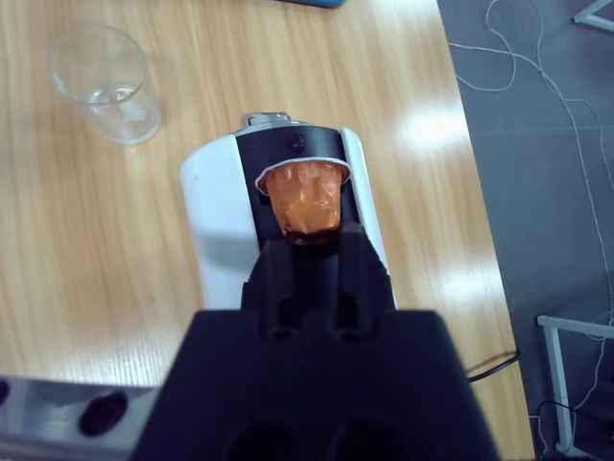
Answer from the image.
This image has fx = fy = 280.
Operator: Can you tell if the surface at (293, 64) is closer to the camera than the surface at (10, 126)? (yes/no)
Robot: No
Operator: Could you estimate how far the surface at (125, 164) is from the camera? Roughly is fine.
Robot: 29 cm
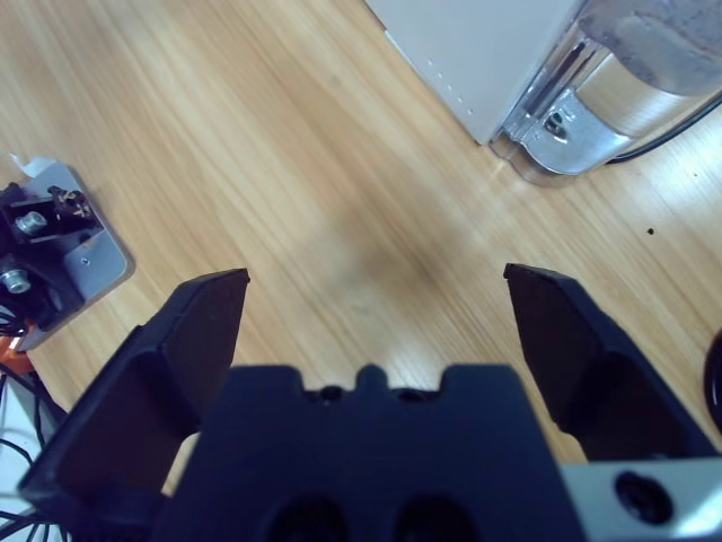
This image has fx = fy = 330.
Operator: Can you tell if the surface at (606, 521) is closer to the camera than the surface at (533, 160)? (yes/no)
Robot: Yes
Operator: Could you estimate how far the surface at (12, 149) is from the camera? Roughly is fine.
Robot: 26 cm
